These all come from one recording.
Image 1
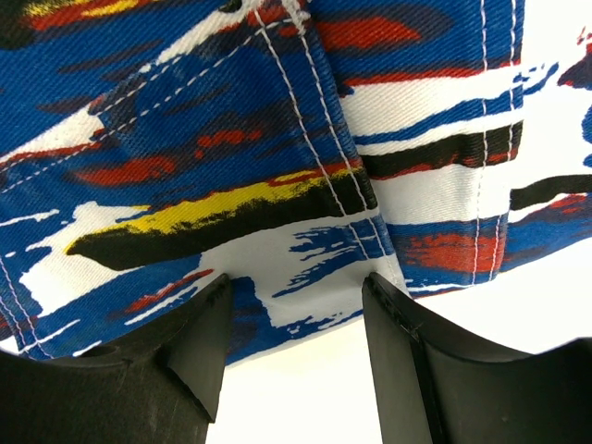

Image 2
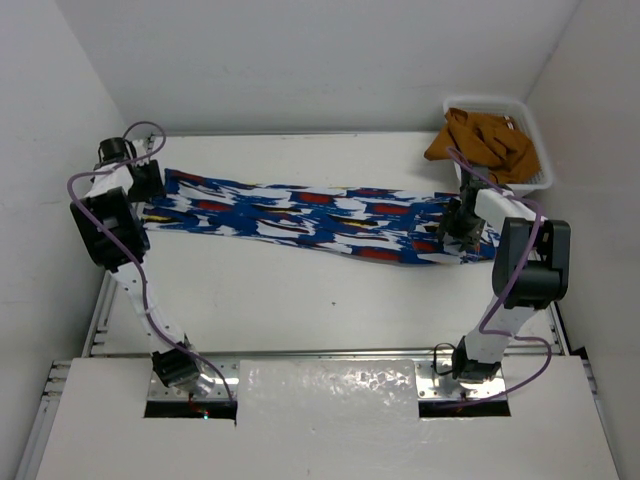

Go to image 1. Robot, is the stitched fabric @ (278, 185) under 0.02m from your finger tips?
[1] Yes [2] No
[2] No

